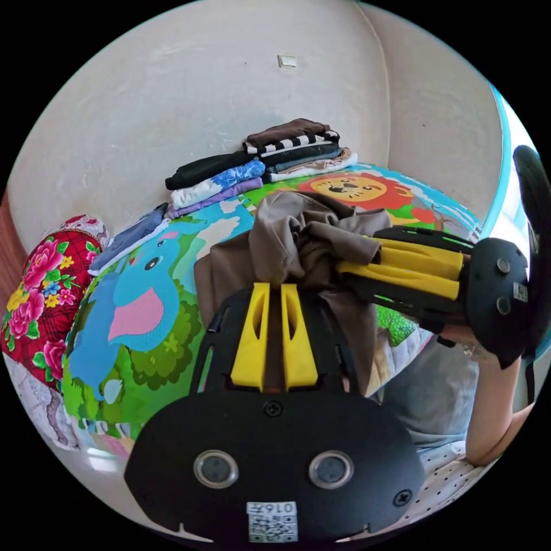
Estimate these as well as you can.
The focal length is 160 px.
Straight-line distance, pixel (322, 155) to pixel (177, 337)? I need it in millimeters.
744 mm
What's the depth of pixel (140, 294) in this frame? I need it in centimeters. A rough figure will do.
26 cm
